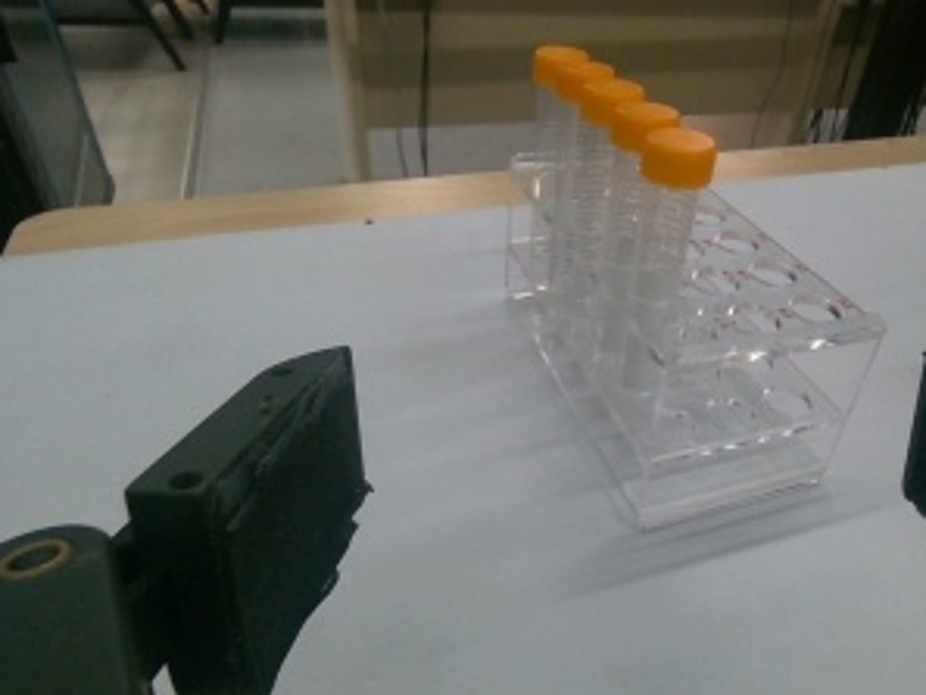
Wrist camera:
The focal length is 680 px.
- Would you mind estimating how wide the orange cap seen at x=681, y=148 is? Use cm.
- Somewhere near 2.0 centimetres.
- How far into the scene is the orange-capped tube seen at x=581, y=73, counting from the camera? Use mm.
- 241 millimetres or so.
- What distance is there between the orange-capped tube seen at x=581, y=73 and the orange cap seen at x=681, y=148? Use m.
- It's about 0.075 metres.
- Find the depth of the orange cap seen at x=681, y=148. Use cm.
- Depth: 18.7 centimetres.
